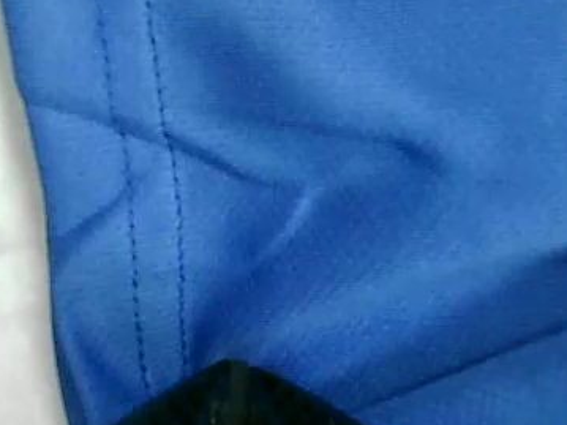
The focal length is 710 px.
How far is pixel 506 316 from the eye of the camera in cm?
12.8

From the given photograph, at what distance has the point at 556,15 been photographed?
0.123 m

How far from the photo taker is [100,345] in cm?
12.7

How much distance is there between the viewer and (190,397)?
116 mm

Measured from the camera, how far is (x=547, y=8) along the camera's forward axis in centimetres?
12.3

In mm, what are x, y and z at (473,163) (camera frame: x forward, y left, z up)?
(124, -33, 8)

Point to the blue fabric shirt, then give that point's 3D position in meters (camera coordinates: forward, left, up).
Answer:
[411,124], at (0.124, -0.022, 0.015)

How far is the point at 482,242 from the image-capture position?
0.410 feet

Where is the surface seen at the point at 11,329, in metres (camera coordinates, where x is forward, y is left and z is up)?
(0.132, 0.051, -0.022)

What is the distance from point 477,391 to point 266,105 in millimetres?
62

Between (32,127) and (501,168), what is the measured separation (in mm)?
82

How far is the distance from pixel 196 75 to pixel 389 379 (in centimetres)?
6.4

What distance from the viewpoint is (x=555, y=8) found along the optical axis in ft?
0.403

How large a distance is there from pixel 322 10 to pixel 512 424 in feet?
0.254

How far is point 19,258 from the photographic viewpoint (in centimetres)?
13.1
